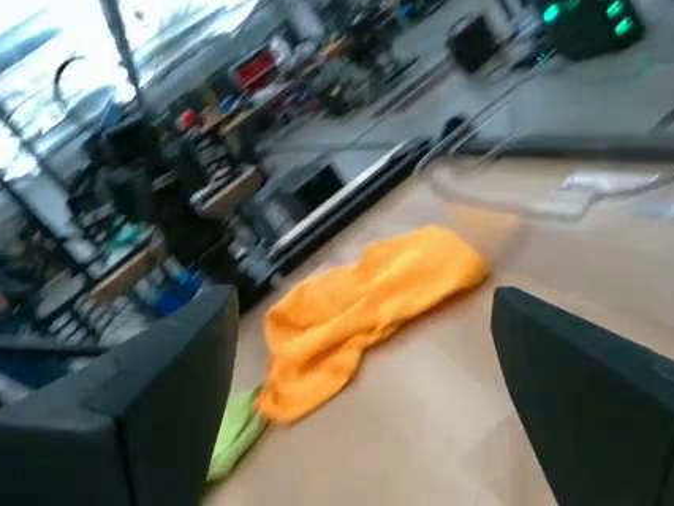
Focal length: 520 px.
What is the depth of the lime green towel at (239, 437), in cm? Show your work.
Real span ≈ 7.7 cm
Edge pixels: (230, 471), (252, 390)
Apparent span = √((252 - 230)² + (471 - 390)²) = 84 px
Distance from the camera = focal length · real span / apparent span = 520 · 7.7 / 84 = 47.7 cm
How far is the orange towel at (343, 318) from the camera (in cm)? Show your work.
Real span ≈ 23.0 cm
Edge pixels: (267, 377), (453, 234)
Apparent span = √((453 - 267)² + (377 - 234)²) = 235 px
Distance from the camera = focal length · real span / apparent span = 520 · 23.0 / 235 = 50.9 cm
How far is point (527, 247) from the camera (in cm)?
44.5
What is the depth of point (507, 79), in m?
3.632
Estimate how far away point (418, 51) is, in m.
5.055
